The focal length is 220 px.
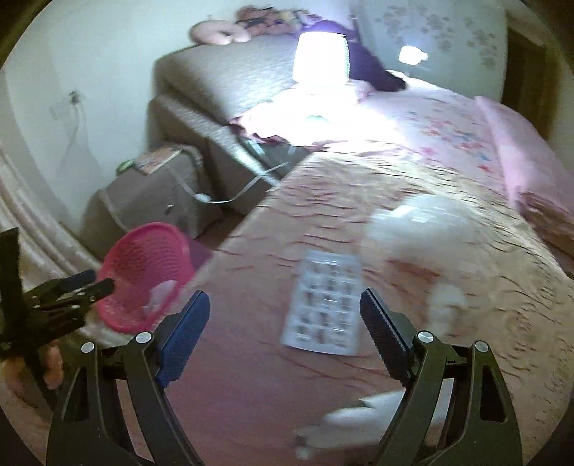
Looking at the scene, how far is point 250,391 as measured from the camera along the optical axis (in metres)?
0.140

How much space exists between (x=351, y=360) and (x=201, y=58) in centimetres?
115.3

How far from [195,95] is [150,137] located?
1.133 ft

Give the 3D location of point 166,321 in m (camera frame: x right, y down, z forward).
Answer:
(-0.051, 0.037, 0.080)

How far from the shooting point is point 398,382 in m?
0.130

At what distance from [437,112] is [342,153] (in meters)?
0.781

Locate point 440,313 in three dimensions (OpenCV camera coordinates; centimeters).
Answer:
(12.3, 6.2, 13.7)

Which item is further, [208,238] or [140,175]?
[208,238]

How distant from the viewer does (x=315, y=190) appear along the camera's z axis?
10.51 inches

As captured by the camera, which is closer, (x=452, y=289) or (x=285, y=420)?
(x=285, y=420)

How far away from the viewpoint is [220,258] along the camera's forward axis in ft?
0.720

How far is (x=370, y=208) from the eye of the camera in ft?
0.794

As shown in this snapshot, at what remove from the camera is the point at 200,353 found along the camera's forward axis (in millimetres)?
160

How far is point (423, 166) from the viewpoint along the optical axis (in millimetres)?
313

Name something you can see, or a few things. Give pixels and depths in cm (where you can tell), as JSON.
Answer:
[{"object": "blister pack", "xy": [326, 304], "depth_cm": 18.0}, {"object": "rose-patterned bedspread", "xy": [484, 304]}, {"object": "white tissue wad", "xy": [420, 229], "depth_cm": 15.4}]

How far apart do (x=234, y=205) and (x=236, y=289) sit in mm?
898

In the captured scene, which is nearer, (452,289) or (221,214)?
(452,289)

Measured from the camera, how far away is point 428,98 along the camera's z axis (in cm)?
101.2
